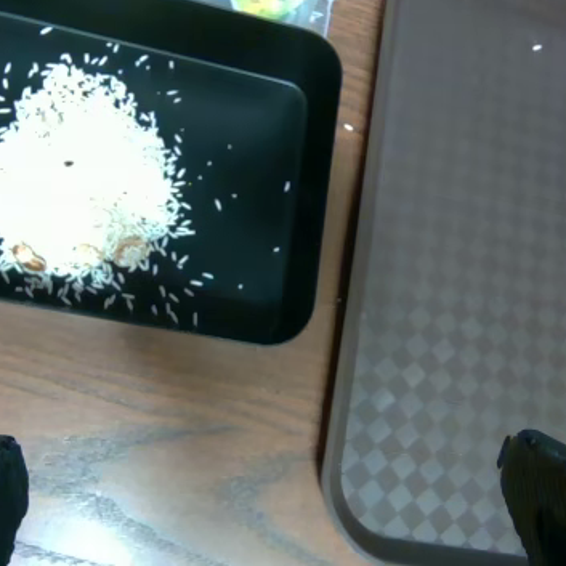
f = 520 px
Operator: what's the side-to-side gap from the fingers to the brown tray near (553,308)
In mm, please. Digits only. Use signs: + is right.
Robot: 193
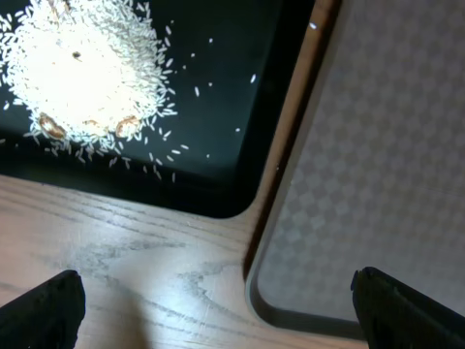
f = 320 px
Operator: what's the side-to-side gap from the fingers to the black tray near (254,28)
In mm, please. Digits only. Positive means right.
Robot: 29
